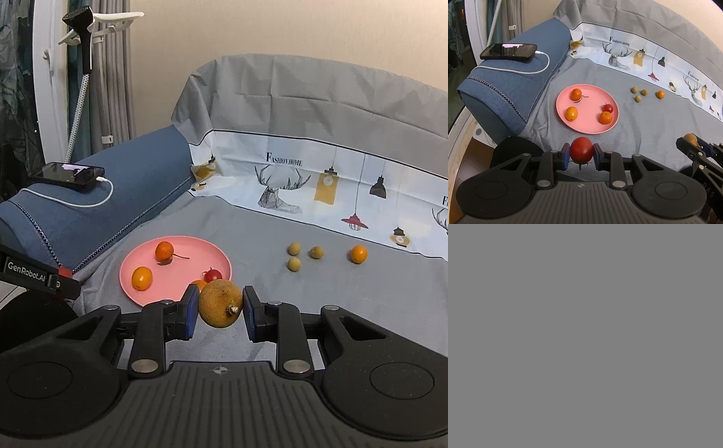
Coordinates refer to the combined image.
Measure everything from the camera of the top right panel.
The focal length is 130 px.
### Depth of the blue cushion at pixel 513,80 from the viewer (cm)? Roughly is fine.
Roughly 25 cm.

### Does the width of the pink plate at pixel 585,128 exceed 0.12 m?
Yes.

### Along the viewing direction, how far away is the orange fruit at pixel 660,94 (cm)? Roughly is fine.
Roughly 51 cm.

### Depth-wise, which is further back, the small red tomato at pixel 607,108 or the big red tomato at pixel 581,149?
The small red tomato.

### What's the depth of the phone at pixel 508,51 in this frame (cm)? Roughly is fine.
Roughly 26 cm.

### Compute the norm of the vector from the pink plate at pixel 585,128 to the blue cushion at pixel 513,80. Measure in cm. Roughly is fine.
Roughly 23 cm.

